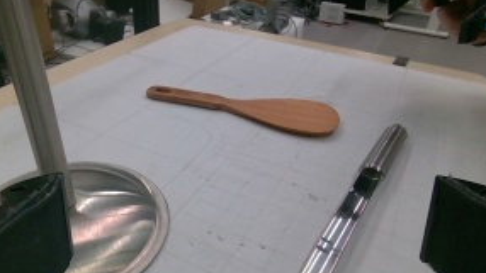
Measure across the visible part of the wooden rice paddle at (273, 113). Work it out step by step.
True size: about 18.7 cm
Endpoints: (172, 102), (338, 121)
Size in pixels = sqrt((338 - 172)^2 + (121 - 102)^2) = 167 px
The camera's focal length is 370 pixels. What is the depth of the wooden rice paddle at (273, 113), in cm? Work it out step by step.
Distance = focal length * true size / size in pixels = 370 * 18.7 / 167 = 41.4 cm
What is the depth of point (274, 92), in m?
0.470
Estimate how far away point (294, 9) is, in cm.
342.4
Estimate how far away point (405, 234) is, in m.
0.274
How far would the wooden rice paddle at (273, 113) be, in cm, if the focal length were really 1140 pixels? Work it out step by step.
Distance = focal length * true size / size in pixels = 1140 * 18.7 / 167 = 127.7 cm
